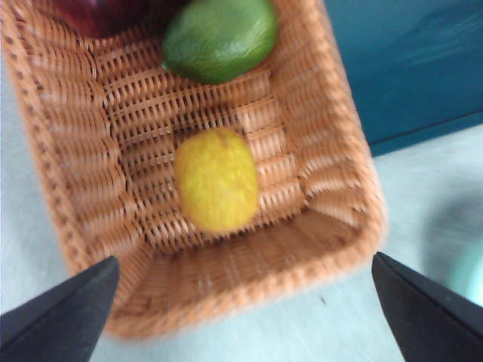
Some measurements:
The golden fruit at (217, 180) has a width of 5.4 cm.
